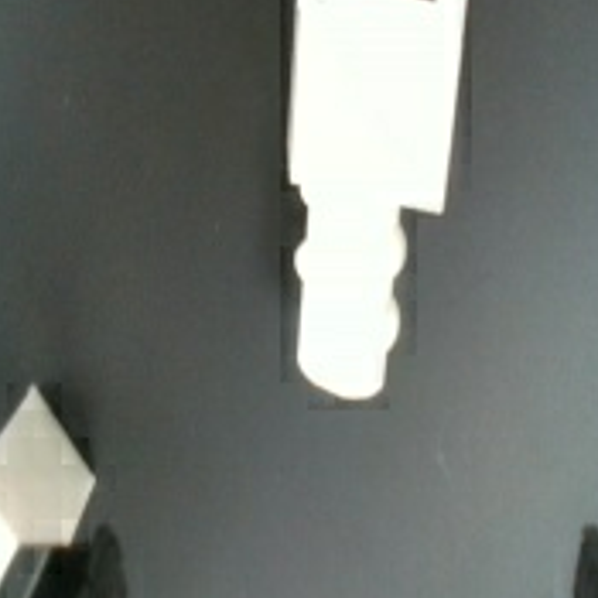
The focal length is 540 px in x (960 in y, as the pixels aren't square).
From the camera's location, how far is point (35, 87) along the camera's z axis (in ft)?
0.42

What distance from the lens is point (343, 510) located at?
14.7cm

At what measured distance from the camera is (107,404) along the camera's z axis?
14.0cm

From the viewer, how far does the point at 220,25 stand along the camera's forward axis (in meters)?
0.13

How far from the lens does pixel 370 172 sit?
110 mm

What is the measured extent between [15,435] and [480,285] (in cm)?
11.8

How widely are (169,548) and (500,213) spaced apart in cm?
10.0

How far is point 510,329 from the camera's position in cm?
14.1

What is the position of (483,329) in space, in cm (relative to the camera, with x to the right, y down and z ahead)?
(4.9, 0.5, 14.1)

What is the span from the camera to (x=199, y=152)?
0.13 meters

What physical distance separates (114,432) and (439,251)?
0.09 metres

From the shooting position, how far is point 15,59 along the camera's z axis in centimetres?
12.8

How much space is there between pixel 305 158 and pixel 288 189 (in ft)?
0.08

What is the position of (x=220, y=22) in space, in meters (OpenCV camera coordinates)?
(-0.019, -0.037, 0.128)

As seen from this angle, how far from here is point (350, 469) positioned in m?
0.14

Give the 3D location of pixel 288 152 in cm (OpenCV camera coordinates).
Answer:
(-0.3, -2.0, 13.3)

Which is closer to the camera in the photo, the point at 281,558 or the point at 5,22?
the point at 5,22

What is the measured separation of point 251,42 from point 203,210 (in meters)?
0.03
